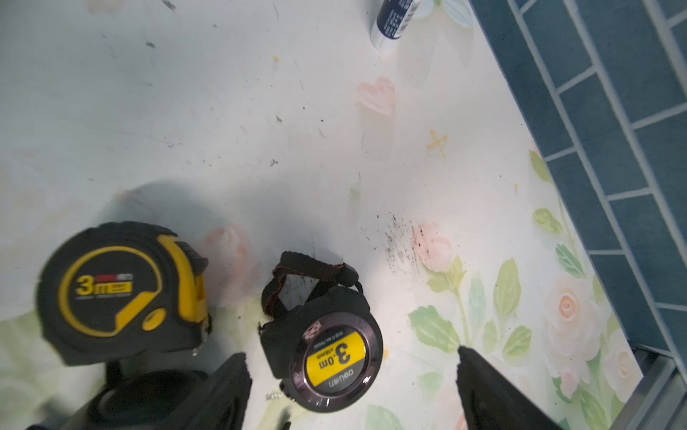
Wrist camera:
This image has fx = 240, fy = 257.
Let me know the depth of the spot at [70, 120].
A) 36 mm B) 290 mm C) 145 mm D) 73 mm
C

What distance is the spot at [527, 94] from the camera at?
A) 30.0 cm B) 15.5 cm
A

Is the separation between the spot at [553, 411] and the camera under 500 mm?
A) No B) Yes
B

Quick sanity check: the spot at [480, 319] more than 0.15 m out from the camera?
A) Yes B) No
A

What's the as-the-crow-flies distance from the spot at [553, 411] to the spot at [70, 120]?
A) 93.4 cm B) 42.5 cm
B

